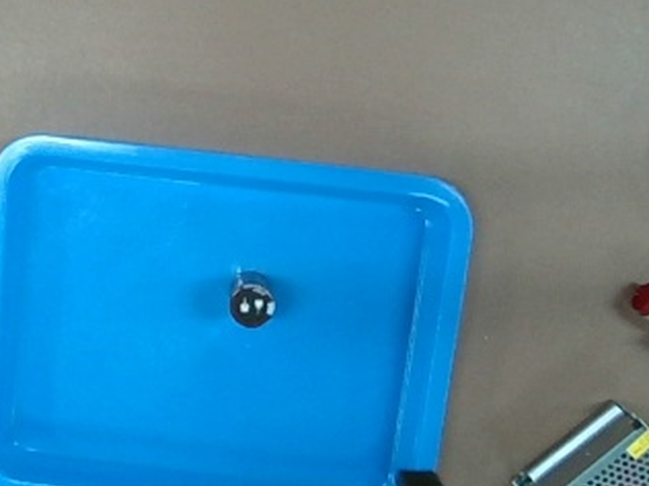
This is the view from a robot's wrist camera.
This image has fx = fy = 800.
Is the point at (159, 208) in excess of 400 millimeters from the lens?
Yes
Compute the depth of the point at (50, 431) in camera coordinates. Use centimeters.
It's about 58.2 centimeters away.
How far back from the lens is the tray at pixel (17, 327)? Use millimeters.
Approximately 561 millimeters.
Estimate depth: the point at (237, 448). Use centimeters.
It's about 60.2 centimeters away.
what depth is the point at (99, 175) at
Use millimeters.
The depth is 556 millimeters.
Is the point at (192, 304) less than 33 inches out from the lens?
Yes
